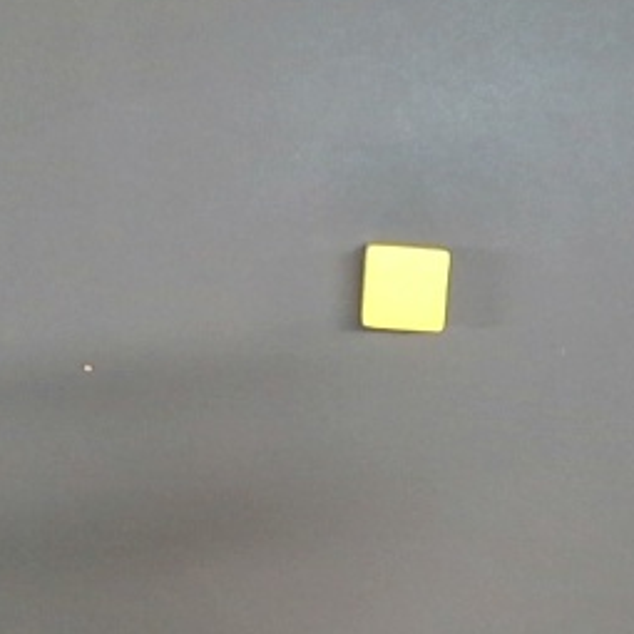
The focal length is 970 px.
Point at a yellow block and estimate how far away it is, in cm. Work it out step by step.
Location: (408, 277)
Endpoints: (363, 285), (447, 291)
Size in pixels = sqrt((447 - 363)**2 + (291 - 285)**2) = 84 px
True size ~ 5.0 cm
Distance = focal length * true size / size in pixels = 970 * 5.0 / 84 = 57.7 cm
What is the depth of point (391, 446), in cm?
64.2
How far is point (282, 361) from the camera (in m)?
0.632
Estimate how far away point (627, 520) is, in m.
0.651
